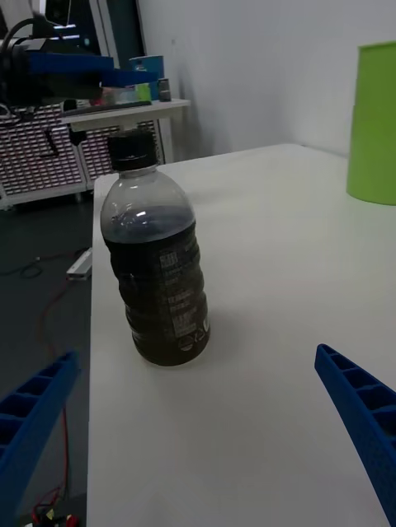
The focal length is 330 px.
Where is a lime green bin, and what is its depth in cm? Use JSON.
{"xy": [374, 123], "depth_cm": 48.3}
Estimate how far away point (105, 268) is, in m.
0.43
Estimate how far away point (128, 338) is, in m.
0.31
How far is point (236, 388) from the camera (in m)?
0.25
